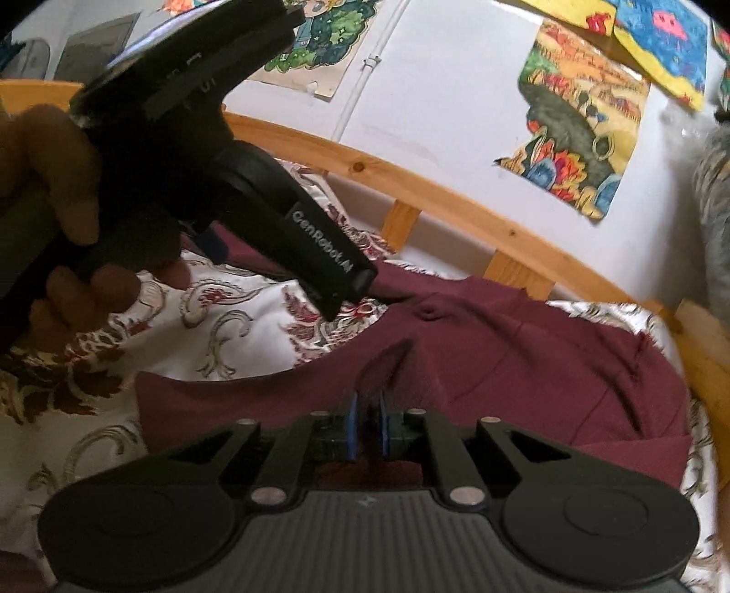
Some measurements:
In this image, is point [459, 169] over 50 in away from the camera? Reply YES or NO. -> NO
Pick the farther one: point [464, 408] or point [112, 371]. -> Point [464, 408]
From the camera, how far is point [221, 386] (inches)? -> 9.4 in
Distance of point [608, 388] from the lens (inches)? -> 11.8 in
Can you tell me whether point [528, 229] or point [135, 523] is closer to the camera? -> Point [135, 523]
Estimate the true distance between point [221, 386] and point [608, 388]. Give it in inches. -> 15.0 in
